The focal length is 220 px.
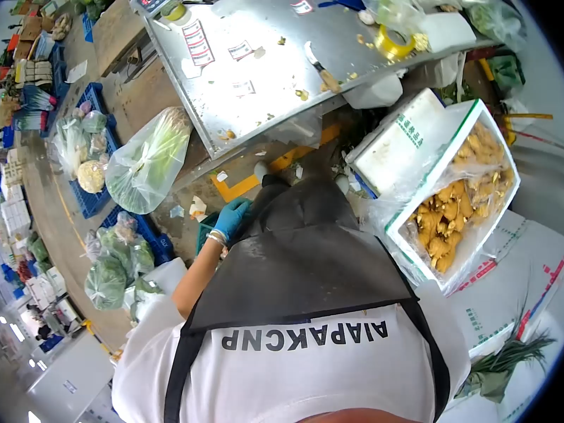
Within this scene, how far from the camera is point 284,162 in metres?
1.385

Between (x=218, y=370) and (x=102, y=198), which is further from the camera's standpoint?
(x=102, y=198)

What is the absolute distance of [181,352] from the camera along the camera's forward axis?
15.5cm

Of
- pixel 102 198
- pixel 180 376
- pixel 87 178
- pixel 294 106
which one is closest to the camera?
pixel 180 376

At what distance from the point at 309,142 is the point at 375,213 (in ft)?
1.937

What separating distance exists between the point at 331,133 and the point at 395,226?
1006 mm

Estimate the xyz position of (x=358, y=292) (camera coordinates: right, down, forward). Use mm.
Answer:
(87, 89, 221)

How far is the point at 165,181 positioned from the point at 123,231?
3.513 ft

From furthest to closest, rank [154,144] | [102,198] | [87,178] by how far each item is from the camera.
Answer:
[102,198]
[87,178]
[154,144]

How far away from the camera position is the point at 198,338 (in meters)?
0.168

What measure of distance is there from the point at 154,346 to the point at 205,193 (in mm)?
1416

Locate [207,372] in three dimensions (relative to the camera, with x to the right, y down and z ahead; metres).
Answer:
(-0.060, 0.139, 0.139)

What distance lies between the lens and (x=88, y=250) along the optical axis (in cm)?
147.4

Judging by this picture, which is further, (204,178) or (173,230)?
(173,230)

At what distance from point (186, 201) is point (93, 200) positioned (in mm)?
1163

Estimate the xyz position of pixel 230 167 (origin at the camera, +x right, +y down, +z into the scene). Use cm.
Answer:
(-34.5, -30.0, 142.8)

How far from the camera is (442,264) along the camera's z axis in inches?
21.63

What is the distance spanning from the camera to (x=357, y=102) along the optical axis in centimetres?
81.5

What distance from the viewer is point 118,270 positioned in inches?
50.71

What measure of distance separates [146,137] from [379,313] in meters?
0.908

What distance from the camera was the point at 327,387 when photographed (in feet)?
0.426

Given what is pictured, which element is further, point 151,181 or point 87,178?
point 87,178

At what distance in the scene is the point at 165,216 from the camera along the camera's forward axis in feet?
5.411
